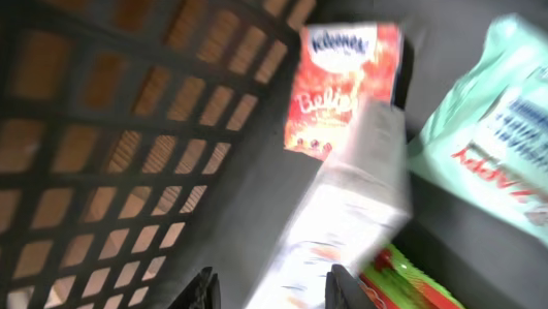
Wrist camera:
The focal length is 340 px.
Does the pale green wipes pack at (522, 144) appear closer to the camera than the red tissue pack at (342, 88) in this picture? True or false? true
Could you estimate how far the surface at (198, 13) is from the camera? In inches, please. 6.2 inches
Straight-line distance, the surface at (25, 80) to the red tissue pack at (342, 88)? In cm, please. 14.0 centimeters
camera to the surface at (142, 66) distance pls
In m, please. 0.153 meters
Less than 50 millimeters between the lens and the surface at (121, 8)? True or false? false
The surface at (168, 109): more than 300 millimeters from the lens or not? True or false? false
